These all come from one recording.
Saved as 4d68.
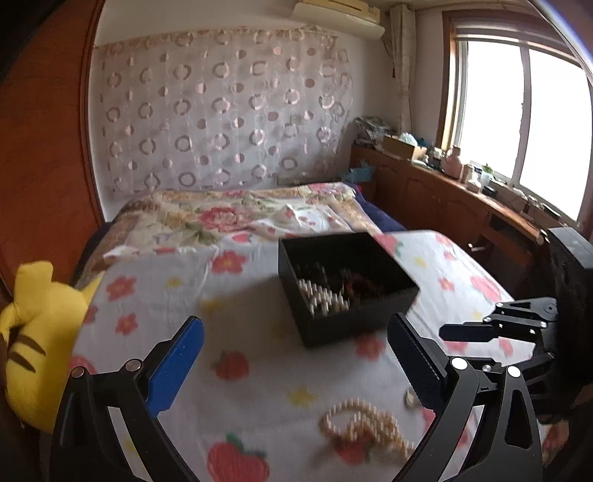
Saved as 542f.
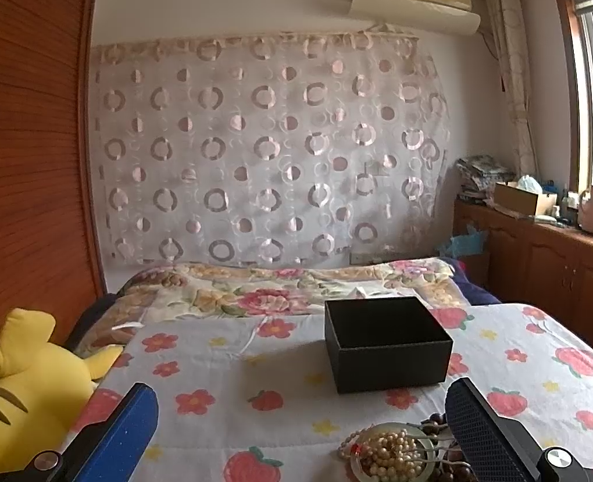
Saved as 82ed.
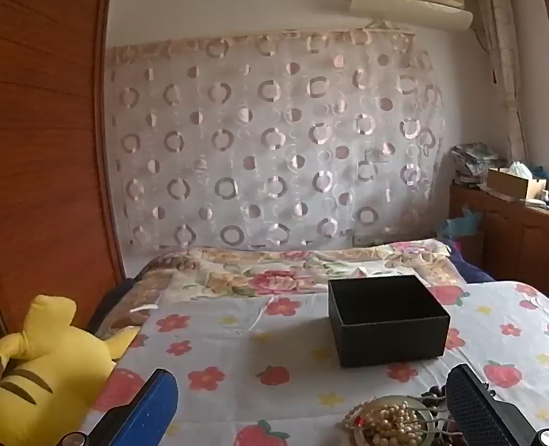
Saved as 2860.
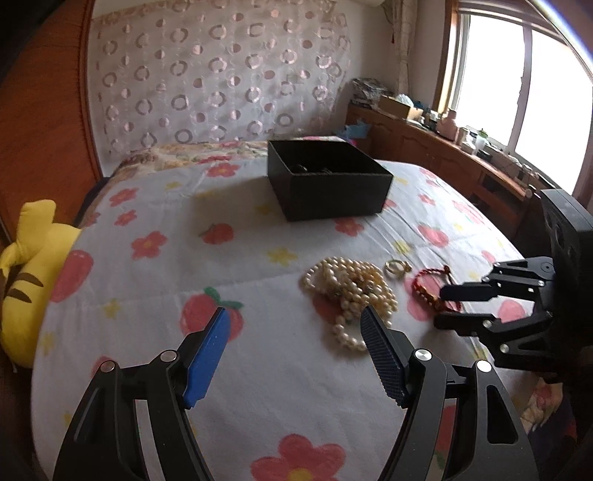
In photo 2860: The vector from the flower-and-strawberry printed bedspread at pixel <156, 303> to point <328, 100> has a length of 2273 mm.
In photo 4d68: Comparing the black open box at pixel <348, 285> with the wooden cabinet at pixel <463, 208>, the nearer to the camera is the black open box.
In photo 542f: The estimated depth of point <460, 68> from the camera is 2121 mm.
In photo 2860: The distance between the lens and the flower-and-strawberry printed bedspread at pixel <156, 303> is 156 mm.
